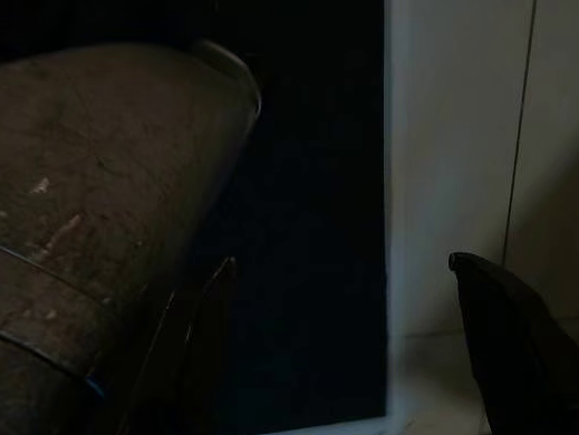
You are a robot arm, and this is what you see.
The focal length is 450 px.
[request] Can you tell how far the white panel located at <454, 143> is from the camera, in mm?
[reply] 774
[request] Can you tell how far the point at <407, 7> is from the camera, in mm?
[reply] 684
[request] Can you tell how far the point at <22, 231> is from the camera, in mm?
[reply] 85
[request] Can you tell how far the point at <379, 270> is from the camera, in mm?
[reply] 824
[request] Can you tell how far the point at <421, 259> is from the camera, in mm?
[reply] 834
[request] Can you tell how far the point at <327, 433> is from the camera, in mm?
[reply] 917
